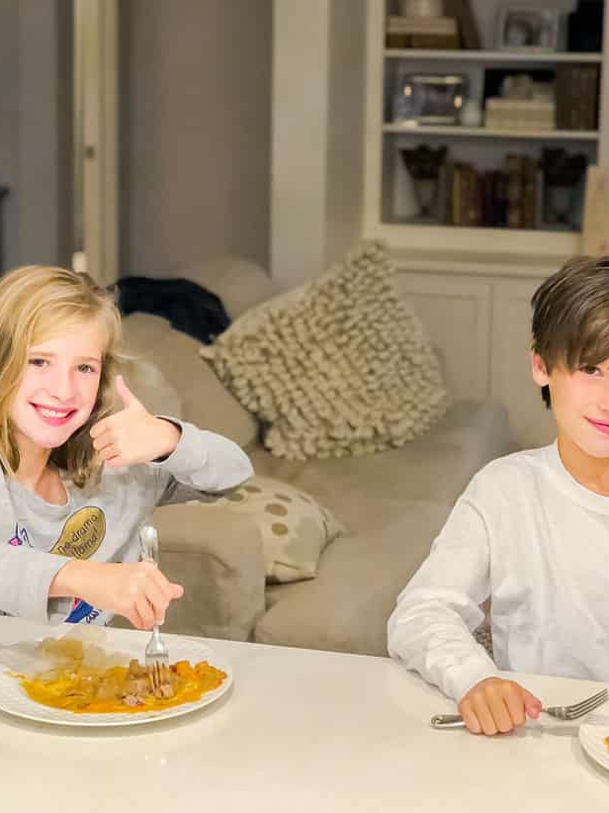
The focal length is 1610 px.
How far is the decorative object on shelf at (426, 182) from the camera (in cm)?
555.1
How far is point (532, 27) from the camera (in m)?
5.340
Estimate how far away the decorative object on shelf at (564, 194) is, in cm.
540.2
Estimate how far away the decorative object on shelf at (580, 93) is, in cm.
525.0
